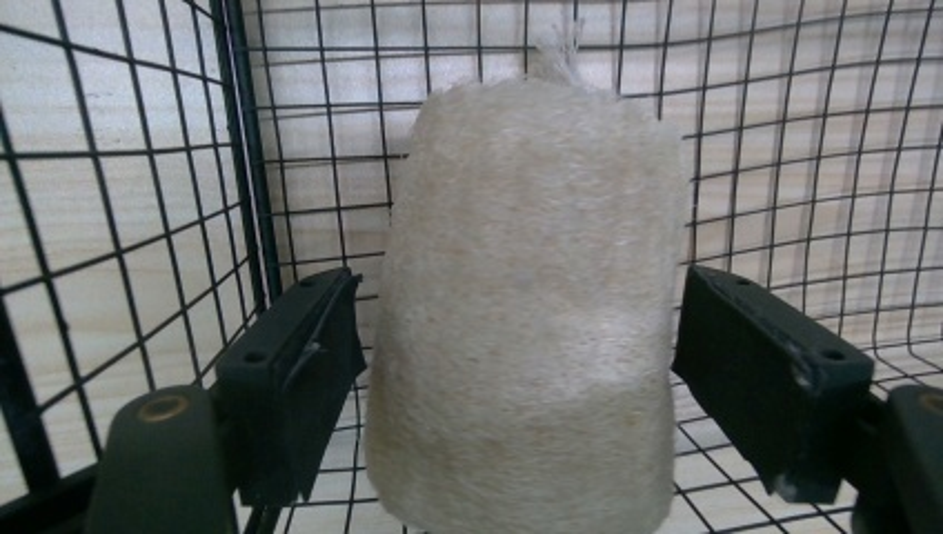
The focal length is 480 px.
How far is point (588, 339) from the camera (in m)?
0.07
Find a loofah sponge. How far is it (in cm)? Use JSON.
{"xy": [519, 417], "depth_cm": 7.3}
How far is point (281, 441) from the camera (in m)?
0.07
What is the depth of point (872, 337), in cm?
16.4
